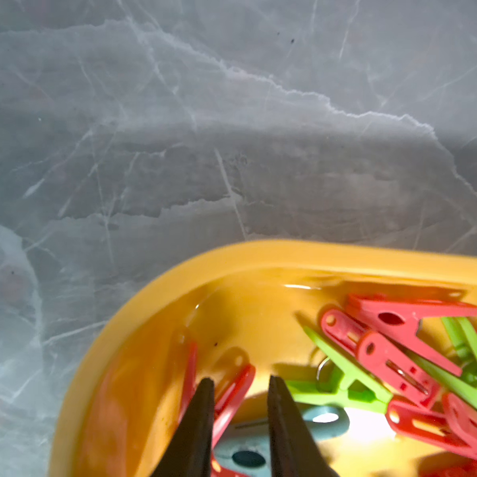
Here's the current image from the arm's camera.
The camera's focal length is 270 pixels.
Question: Would the test x > width / 2 evaluate to true for the green clothespin at 343,388?
Answer: yes

Question: Going left to right through the image, is the grey-blue clothespin at 247,456 the first of the green clothespin at 343,388 and the grey-blue clothespin at 247,456 you would count?
Answer: yes

